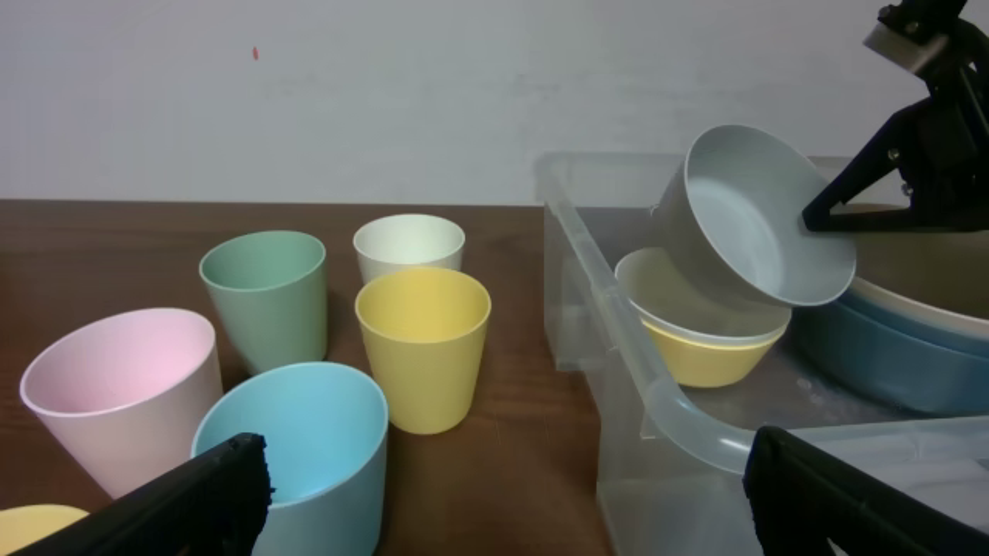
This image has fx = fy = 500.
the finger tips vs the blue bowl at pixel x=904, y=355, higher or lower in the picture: lower
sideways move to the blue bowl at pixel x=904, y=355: right 23.7 centimeters
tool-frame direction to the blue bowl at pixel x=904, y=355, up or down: down
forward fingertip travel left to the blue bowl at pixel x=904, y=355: 17.0 centimeters
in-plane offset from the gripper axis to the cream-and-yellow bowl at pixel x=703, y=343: right 11.6 centimeters, down 8.5 centimeters
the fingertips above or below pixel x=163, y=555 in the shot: above
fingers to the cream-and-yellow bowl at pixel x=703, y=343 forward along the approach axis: 16.8 centimeters
